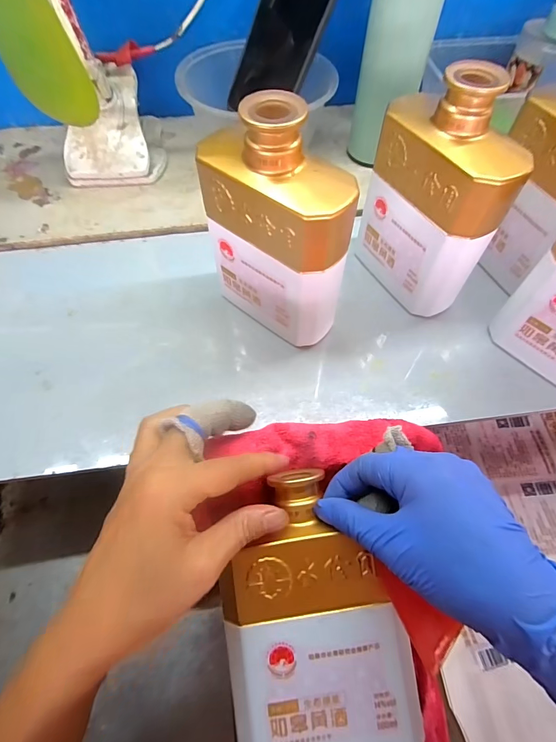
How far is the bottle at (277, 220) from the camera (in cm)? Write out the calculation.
Opposite edges: (257, 92), (311, 346)
Actual span ~ 18.7 cm
Span in pixels = sqrt((311 - 257)**2 + (346 - 92)**2) = 260 px
Focal length ~ 380 px
Distance from the camera = focal length * actual span / span in pixels = 380 * 18.7 / 260 = 27.3 cm
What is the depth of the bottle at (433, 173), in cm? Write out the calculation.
Opposite edges: (503, 67), (374, 277)
Actual span ~ 19.1 cm
Span in pixels = sqrt((503 - 374)**2 + (277 - 67)**2) = 246 px
Distance from the camera = focal length * actual span / span in pixels = 380 * 19.1 / 246 = 29.5 cm
